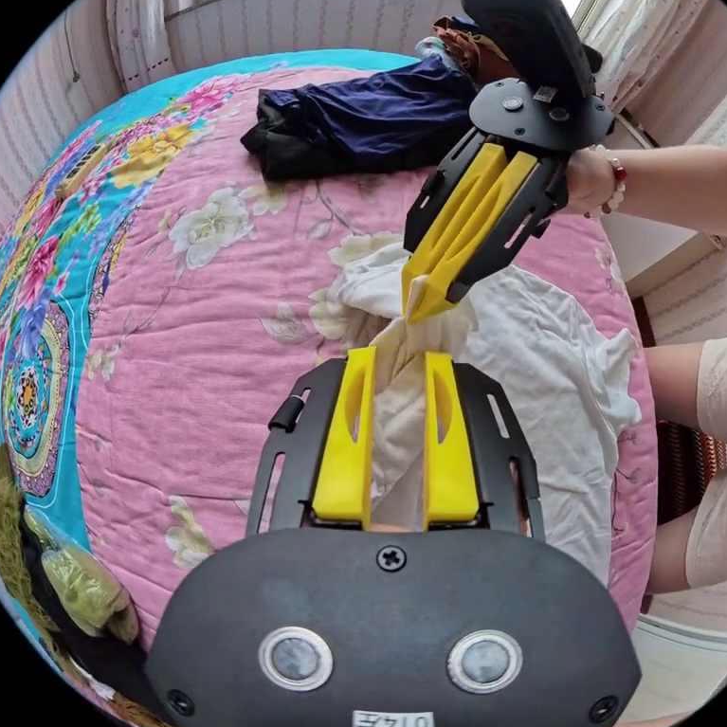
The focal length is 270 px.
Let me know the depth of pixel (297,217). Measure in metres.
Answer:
roughly 0.246 metres
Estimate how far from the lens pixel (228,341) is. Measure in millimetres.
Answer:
roughly 214 millimetres
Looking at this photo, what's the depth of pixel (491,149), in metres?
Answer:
roughly 0.096 metres
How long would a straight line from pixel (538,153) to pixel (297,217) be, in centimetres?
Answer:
roughly 22.7 centimetres
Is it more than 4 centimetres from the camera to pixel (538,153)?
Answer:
yep
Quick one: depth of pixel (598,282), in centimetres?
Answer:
roughly 25.3 centimetres
